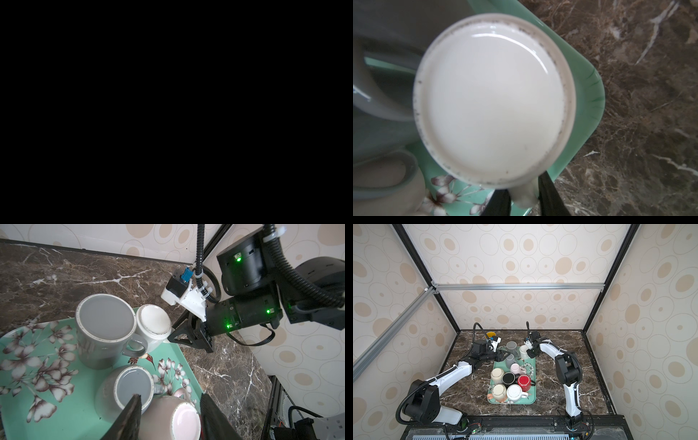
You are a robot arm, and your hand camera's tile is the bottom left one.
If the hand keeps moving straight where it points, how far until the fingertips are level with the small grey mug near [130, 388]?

Around 4.4cm

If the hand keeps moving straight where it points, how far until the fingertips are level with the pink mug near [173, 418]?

Around 3.3cm

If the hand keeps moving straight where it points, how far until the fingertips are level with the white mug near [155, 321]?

Around 16.9cm

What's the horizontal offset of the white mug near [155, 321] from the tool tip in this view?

Left 3.3cm

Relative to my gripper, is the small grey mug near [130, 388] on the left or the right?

Left

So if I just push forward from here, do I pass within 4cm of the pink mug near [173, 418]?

No

